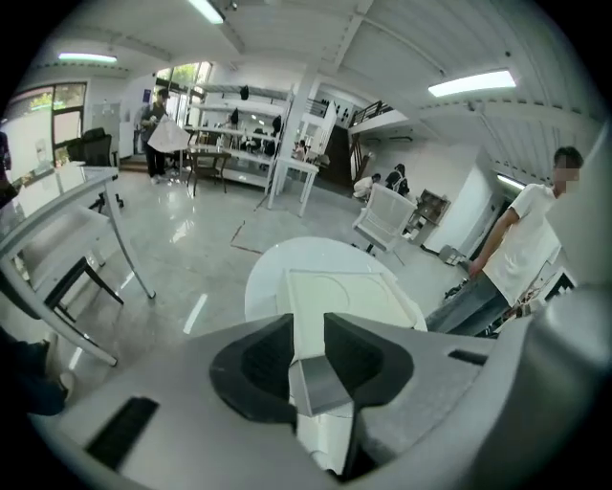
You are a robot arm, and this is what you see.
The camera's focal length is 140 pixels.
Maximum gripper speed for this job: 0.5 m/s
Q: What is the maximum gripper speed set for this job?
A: The maximum gripper speed is 0.5 m/s.
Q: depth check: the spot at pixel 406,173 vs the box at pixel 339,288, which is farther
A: The spot at pixel 406,173
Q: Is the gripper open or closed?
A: The gripper is partly open, with a gap between its black fingertips.
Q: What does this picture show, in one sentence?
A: It shows a gripper's view of a round white table in a large, bright room with furniture and several people.
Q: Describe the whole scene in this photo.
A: A wide fisheye view shows a bright white workshop or office with desks, chairs, shelves and strip lights on the ceiling. A gripper with black fingertips is in the foreground, in front of a round white table with a pale, flat-topped object on it. A person in a white T-shirt stands on the right, and other people are farther back in the room.
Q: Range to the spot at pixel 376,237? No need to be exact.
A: 1.4 meters
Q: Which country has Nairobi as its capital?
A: Kenya
